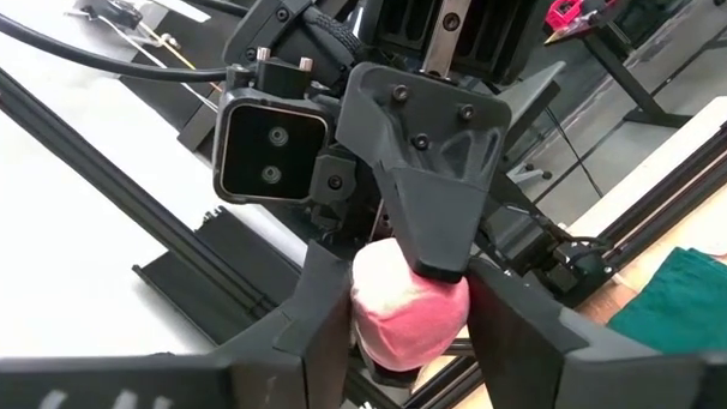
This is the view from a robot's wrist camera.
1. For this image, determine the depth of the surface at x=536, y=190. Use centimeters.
Around 292.7 centimeters.
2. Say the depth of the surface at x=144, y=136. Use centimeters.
Estimated at 330.2 centimeters.
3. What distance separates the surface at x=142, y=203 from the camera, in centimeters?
The depth is 57.6 centimeters.
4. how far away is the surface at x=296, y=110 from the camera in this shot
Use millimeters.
I'd estimate 160 millimeters.
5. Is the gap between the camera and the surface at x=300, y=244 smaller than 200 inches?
Yes.
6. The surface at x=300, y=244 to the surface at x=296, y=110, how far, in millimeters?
~3499 millimeters
